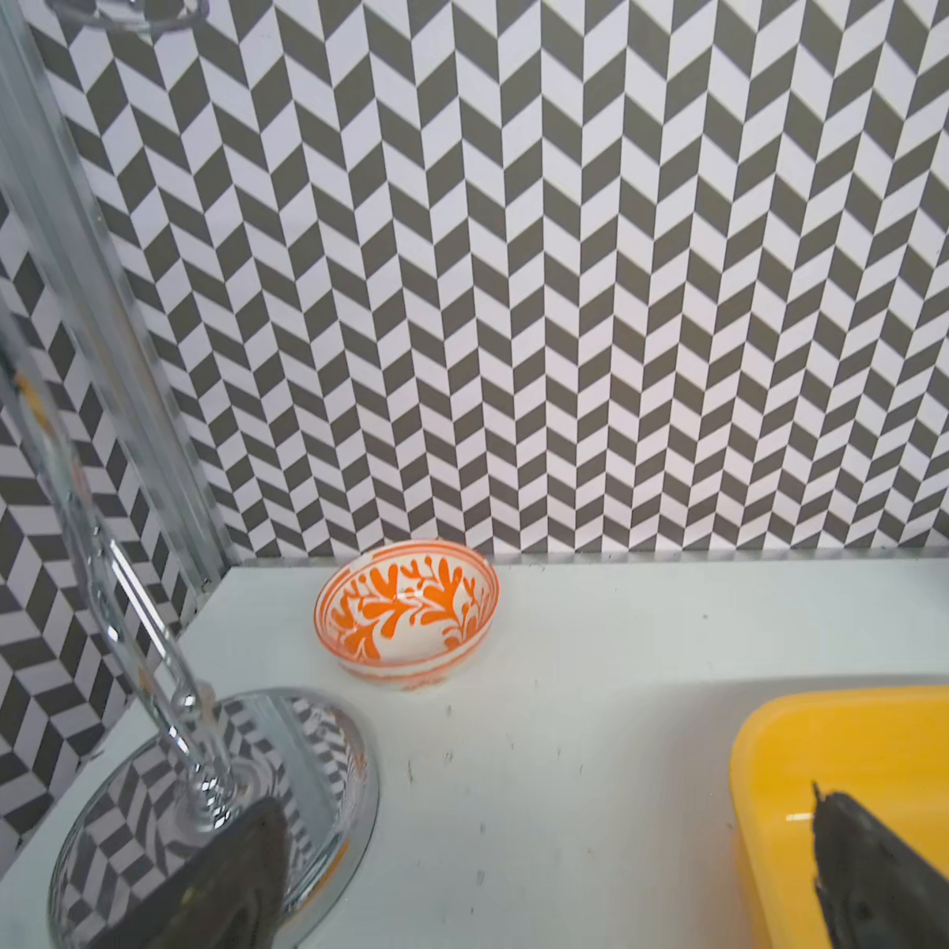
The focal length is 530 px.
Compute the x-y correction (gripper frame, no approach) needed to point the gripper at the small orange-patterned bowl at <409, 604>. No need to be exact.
left by 7 cm / down by 15 cm

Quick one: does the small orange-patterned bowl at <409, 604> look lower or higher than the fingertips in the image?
higher

